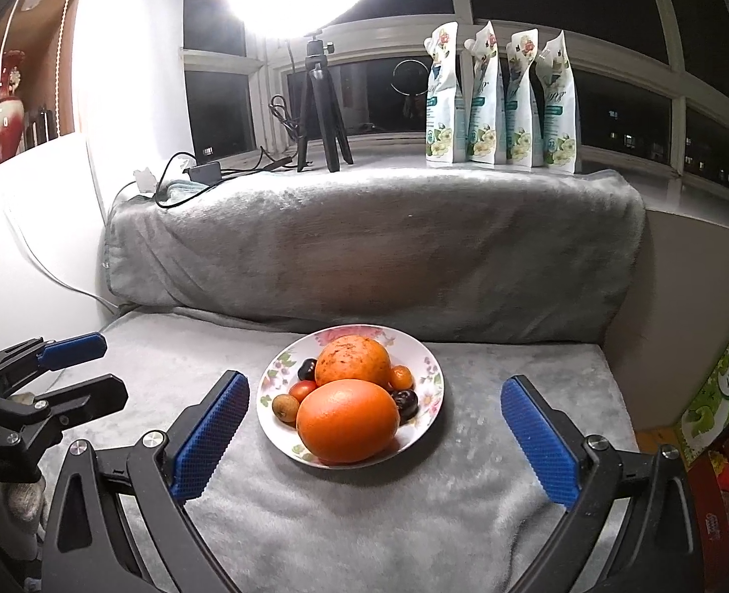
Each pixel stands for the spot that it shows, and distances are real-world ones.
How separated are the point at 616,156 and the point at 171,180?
4.176 feet

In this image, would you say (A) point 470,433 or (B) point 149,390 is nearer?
(A) point 470,433

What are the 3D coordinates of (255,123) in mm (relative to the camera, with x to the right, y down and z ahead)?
(-410, -635, 948)

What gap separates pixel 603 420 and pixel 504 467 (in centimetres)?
11.9

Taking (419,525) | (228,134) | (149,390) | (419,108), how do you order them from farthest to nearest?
(419,108) → (228,134) → (149,390) → (419,525)

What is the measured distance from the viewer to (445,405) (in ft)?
0.917

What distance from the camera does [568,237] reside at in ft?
0.840

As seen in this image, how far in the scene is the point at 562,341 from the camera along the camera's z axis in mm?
317

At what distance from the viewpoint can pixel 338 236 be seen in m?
0.316

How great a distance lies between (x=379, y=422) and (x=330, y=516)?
93 mm

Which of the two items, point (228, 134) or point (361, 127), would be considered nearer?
point (228, 134)

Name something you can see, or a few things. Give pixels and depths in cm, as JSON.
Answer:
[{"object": "large smooth orange", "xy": [347, 421], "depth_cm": 19.3}, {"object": "small orange kumquat-like fruit", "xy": [400, 376], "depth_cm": 28.4}, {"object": "small brown round fruit", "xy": [284, 406], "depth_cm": 25.4}, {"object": "grey plush blanket", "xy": [371, 522], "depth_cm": 18.7}, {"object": "black tripod", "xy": [321, 104], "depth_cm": 35.6}, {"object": "dark purple plum-like fruit", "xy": [307, 369], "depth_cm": 30.8}]

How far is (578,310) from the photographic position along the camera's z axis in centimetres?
28.8

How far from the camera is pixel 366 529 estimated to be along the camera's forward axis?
182 mm

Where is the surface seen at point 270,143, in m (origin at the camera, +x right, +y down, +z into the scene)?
(-0.356, -0.569, 1.004)

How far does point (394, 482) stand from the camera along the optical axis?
217mm

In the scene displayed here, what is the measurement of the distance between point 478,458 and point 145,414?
0.374 metres

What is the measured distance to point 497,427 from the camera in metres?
0.245
